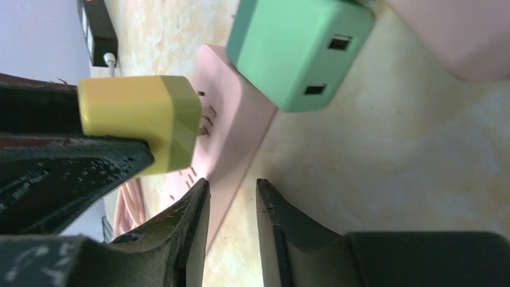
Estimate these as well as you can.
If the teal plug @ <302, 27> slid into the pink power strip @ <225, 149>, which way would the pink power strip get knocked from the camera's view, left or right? left
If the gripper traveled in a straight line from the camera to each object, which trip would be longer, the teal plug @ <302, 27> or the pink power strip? the pink power strip
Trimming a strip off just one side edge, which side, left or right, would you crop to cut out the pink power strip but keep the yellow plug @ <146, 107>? right
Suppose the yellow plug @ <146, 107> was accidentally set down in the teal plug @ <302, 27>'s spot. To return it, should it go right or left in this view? left
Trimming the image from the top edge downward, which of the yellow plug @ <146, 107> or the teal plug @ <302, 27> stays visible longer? the yellow plug
